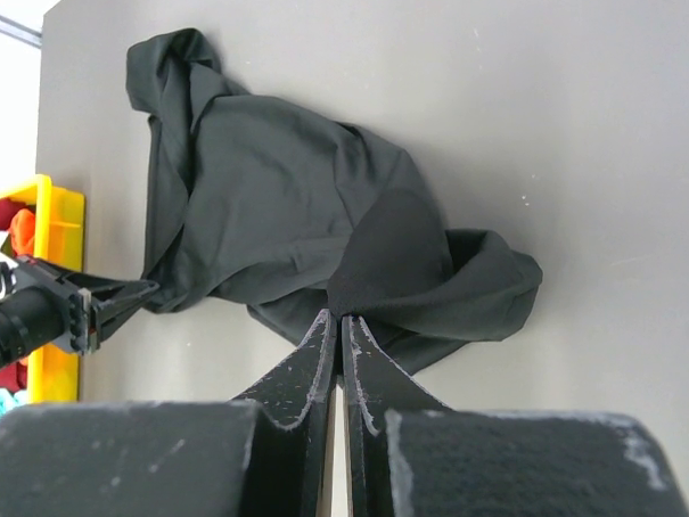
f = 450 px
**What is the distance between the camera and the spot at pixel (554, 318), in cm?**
About 28.0 cm.

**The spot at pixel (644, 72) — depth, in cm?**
The depth is 26.3 cm.

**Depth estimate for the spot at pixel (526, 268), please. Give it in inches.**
Looks like 11.0 in.

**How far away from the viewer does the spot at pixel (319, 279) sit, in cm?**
34.7 cm.

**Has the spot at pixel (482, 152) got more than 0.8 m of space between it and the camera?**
No

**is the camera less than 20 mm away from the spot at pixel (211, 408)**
No

